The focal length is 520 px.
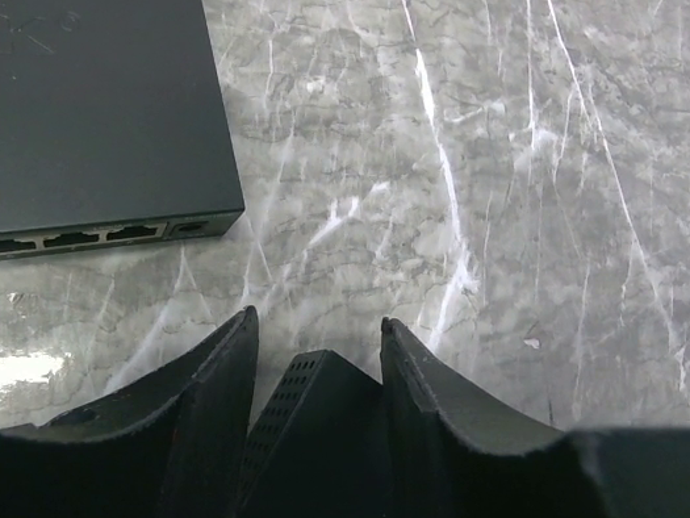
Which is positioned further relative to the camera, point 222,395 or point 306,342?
point 306,342

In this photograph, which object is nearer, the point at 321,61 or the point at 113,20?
the point at 113,20

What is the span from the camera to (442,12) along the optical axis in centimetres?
23.1

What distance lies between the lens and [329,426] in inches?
5.61

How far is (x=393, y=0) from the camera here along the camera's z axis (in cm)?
21.9

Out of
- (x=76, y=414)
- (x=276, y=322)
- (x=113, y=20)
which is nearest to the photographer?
(x=76, y=414)

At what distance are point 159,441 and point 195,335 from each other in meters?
0.082

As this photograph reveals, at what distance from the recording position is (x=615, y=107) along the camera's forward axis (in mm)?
274

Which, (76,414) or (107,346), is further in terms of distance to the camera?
(107,346)

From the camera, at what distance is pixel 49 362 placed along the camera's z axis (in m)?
0.132

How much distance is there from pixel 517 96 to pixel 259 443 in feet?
0.627

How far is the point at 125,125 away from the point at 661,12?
1.113ft

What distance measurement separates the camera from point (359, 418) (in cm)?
14.8

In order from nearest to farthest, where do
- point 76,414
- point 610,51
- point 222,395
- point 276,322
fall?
point 76,414, point 222,395, point 276,322, point 610,51

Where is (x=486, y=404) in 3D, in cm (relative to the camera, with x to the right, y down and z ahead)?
(2.4, 2.4, 8.6)

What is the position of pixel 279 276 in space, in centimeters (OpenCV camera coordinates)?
(-2.1, 0.6, 16.6)

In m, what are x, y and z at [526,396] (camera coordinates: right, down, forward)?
(0.071, 0.054, 0.200)

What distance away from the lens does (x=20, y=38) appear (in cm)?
12.4

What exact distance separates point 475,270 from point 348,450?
9.2cm

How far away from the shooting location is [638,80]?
29.0 centimetres

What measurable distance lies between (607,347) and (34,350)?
0.720 feet

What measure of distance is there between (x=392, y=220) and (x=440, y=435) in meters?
0.129

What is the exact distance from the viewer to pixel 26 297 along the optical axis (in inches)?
5.24
